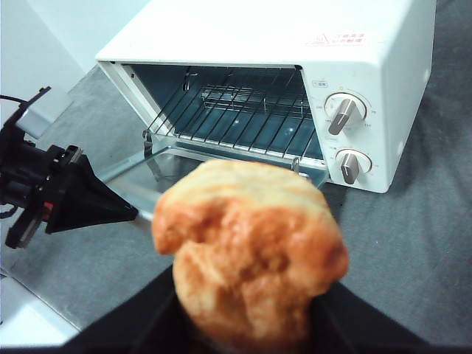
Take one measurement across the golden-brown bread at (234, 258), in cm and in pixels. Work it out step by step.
Physical span ~ 4.3 cm
Edges: (175, 286), (331, 215)
Apparent span = sqrt((331 - 175)**2 + (286 - 215)**2) = 171 px
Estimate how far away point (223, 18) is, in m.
0.37
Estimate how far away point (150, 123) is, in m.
0.53
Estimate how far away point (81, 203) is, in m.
0.37
